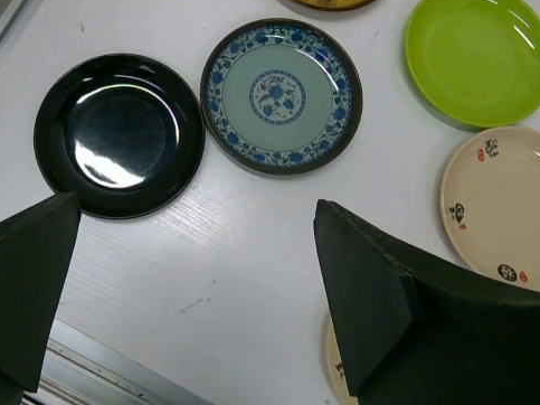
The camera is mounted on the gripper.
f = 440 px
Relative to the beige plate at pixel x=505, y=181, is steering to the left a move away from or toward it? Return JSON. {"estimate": "away from"}
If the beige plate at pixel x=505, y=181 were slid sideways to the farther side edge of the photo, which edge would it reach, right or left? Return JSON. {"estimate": "left"}
